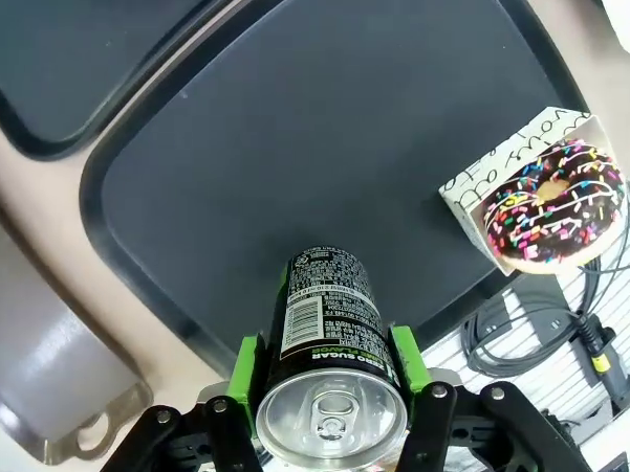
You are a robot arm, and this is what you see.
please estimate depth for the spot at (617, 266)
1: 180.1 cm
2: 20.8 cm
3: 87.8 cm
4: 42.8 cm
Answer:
4
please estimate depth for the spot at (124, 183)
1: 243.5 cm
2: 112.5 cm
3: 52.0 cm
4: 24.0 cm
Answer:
4
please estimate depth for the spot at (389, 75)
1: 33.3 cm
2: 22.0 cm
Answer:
2
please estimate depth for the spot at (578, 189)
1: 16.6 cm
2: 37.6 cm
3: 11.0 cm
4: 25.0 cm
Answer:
1
